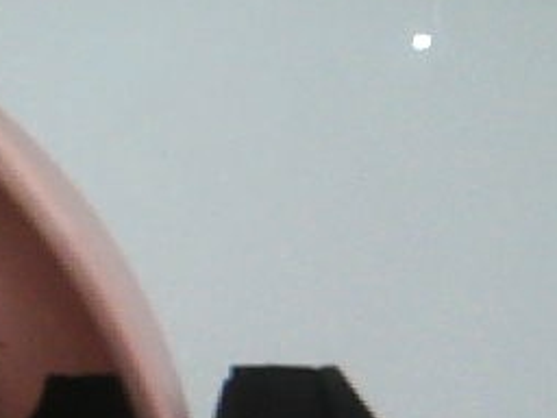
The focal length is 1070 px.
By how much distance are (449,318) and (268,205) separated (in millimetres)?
73

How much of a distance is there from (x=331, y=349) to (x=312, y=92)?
119 millimetres

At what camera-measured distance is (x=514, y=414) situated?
32.2 centimetres

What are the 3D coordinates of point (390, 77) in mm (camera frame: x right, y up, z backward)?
(43, 51, -422)

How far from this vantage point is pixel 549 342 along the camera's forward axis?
339 millimetres

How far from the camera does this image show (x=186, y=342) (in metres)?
0.333

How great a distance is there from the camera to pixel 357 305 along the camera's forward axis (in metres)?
0.346

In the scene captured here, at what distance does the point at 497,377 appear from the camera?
1.082ft

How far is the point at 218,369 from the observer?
32.7 cm

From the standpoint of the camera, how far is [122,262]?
0.322 ft

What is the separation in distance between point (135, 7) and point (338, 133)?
0.365 ft

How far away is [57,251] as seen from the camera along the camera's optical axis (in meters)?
0.104

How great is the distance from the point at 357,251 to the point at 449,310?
0.117ft

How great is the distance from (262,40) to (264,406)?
343 millimetres

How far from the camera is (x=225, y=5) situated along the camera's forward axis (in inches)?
17.72

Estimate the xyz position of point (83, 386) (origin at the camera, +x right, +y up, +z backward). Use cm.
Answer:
(-1.9, -1.7, -10.4)

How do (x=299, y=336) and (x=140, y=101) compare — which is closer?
(x=299, y=336)

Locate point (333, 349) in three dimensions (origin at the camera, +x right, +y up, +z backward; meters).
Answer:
(0.017, -0.043, -0.334)
